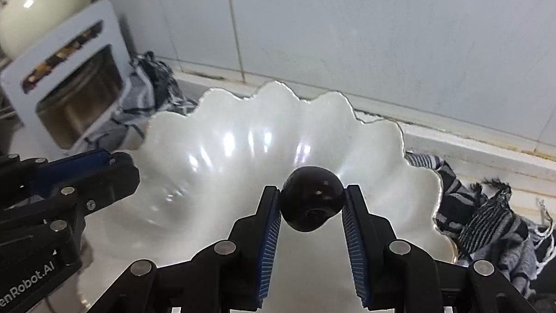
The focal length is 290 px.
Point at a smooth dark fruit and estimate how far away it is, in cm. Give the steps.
Position in the image: (311, 198)
Edges: (291, 173), (327, 220)
Apparent span = √((327 - 291)² + (220 - 173)²) = 59 px
True span ≈ 2.5 cm
Distance = focal length · true span / apparent span = 290 · 2.5 / 59 = 12.3 cm
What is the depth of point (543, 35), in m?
0.172
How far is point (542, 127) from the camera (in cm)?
22.2
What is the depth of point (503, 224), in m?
0.190
